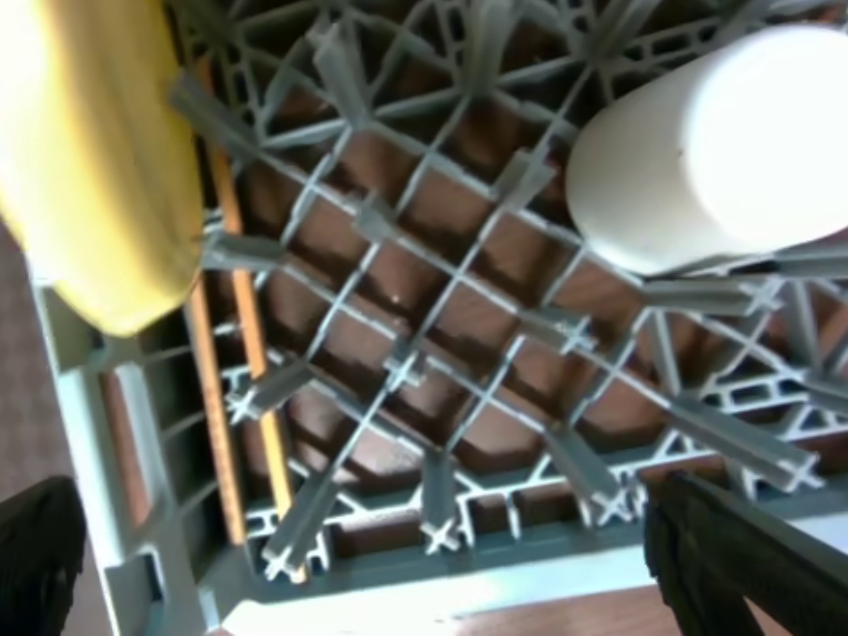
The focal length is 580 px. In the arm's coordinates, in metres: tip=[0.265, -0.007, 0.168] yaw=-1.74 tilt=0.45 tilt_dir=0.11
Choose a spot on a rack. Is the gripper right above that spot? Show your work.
Rack: pixel (414, 367)
Spot straight below the gripper: (407, 389)
Offset right in the picture ≈ 0.003 m
Offset up in the picture ≈ 0.011 m
Picture right, in the arm's axes = (cos(yaw), sin(yaw)) = (cos(-1.74), sin(-1.74)) = (-0.168, -0.986)
Picture up, in the arm's axes = (-sin(yaw), cos(yaw)) = (0.986, -0.168)
Move = offset right × picture right + offset up × picture up = 0.003 × (-0.168, -0.986) + 0.011 × (0.986, -0.168) = (0.010, -0.005) m
Target = tip + move = (0.265, -0.007) + (0.010, -0.005) = (0.275, -0.012) m
Length of the move = √(0.010² + (-0.005)²) = 0.011 m
Lined up (within 0.02 m)? 0.011 < 0.02, so yes
